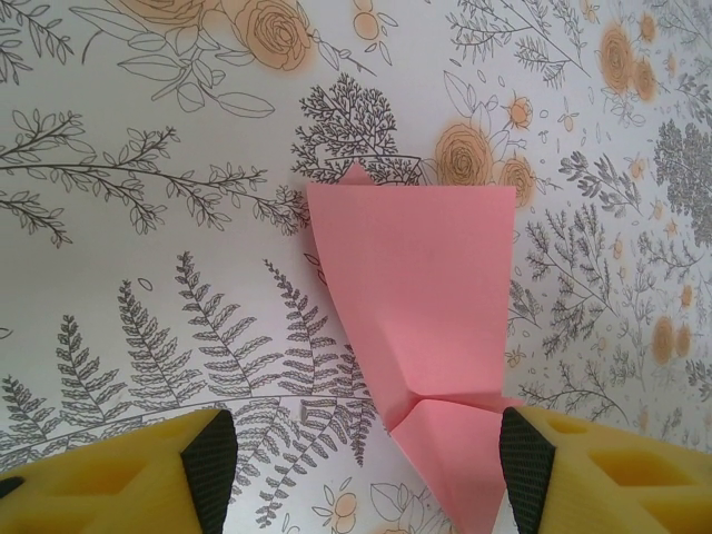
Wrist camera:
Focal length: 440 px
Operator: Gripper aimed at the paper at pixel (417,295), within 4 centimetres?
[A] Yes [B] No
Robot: A
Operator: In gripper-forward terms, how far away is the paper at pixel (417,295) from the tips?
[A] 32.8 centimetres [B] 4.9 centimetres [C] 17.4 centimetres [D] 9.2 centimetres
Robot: D
